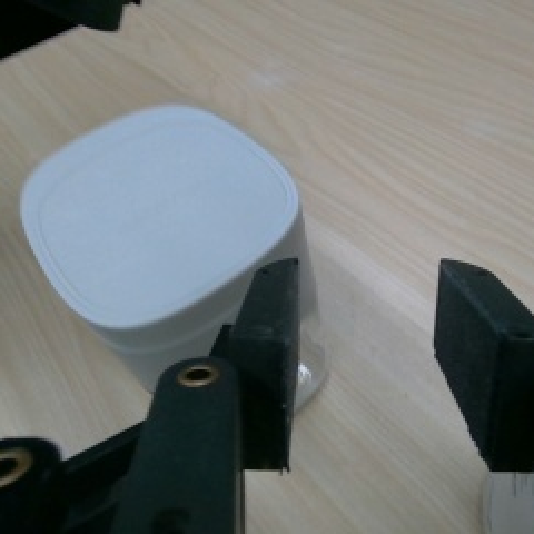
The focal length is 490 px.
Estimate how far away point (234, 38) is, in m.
0.420
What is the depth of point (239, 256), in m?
0.128
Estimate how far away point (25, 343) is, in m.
0.253
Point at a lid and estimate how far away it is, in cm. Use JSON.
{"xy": [159, 205], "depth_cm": 14.3}
